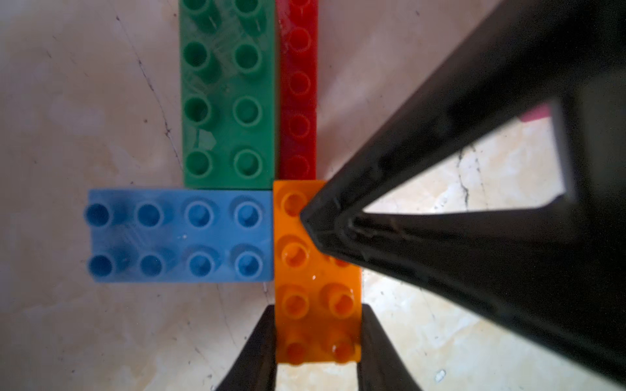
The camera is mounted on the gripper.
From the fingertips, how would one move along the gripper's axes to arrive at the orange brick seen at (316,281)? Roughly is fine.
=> right 0 cm, up 3 cm, back 1 cm
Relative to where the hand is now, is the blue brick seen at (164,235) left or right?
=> left
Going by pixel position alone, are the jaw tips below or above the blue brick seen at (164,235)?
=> below
